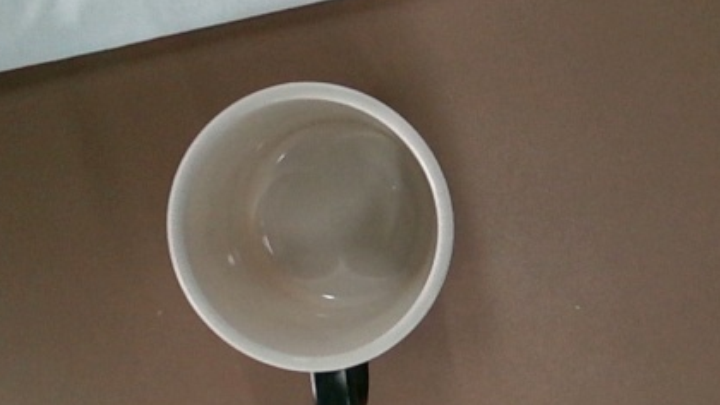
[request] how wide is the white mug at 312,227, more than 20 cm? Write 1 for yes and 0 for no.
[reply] 0
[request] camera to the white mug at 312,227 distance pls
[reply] 30.3 cm.
